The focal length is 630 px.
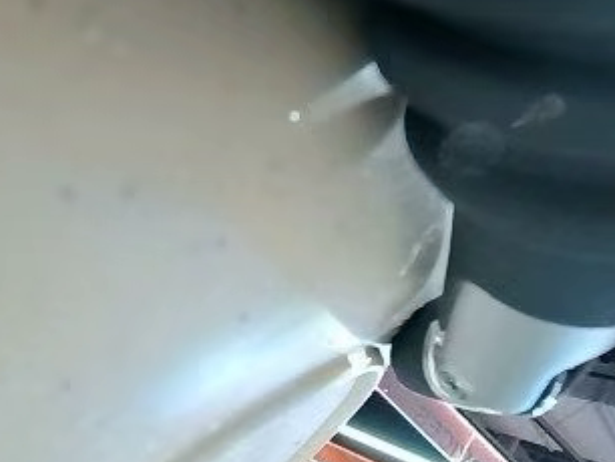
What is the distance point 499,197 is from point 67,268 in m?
0.052

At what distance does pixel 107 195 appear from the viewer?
0.233ft

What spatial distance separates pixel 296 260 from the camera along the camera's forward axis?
0.092m

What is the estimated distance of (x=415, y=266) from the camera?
118 mm

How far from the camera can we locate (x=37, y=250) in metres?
0.068

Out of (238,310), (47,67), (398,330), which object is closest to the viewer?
(47,67)

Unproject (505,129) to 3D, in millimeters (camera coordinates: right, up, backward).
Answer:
(21, 11, -72)

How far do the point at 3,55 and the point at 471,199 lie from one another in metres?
0.057

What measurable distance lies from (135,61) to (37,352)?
3.7 cm

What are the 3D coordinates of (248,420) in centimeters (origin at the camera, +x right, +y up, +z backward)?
(-1.1, -3.6, -11.5)

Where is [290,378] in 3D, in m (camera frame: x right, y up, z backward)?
(-0.003, -0.027, -0.113)

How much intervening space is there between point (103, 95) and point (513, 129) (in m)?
0.044

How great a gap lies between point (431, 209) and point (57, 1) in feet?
0.225

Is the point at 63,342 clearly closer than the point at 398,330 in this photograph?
Yes

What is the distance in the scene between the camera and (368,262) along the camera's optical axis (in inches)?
4.17

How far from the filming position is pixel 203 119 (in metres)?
0.073

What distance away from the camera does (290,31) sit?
2.95 inches

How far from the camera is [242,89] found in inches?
2.92

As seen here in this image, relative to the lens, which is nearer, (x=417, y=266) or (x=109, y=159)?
(x=109, y=159)

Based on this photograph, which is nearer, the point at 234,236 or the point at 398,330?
the point at 234,236

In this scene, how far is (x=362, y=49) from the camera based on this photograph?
8.1 centimetres

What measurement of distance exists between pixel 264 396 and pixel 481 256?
45 millimetres

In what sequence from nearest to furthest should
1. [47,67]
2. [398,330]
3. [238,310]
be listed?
[47,67], [238,310], [398,330]
